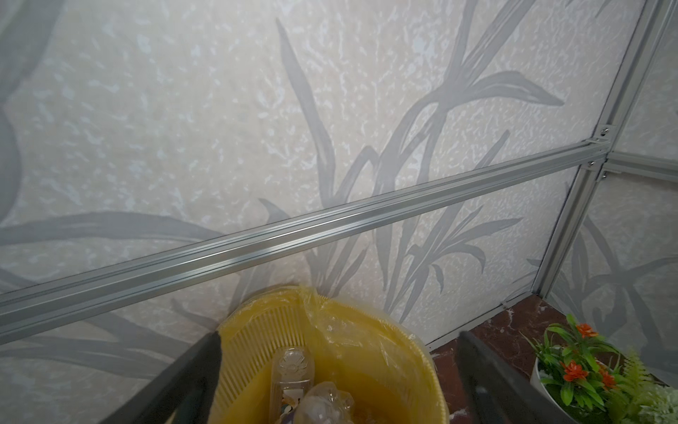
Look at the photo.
Question: Side of the yellow ribbed bin at <368, 355> with respect to the end effector: left or right?
Answer: right

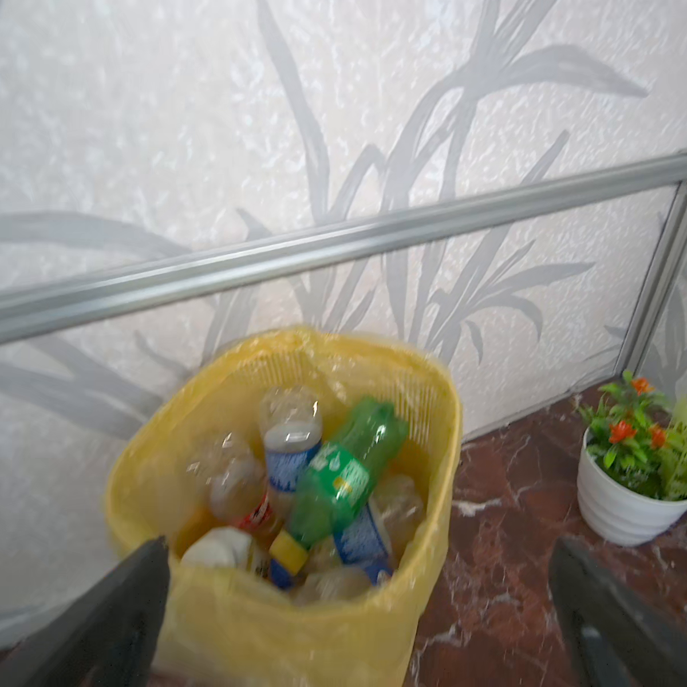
Question: Side of the green bottle at <339, 480> with respect to the end effector: left or right?
Answer: left

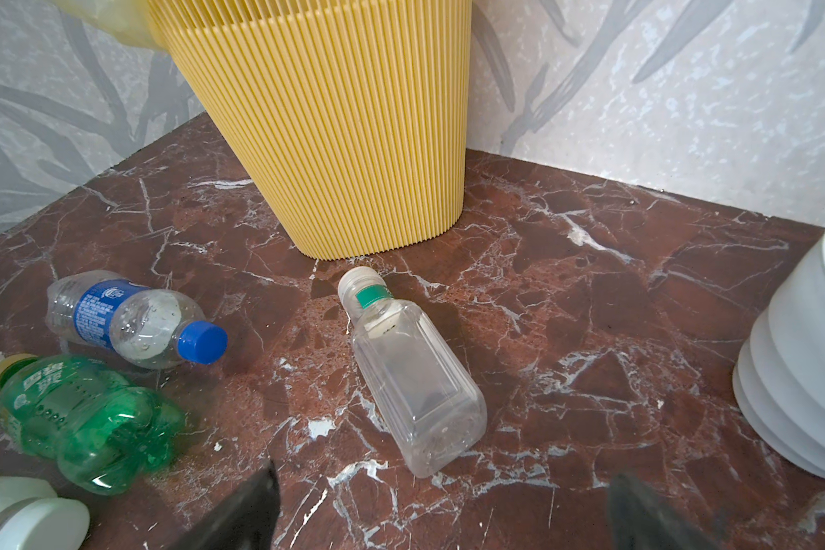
Question: Side of the green bottle at <76, 414> with respect to the end effector: left or right?
Answer: left

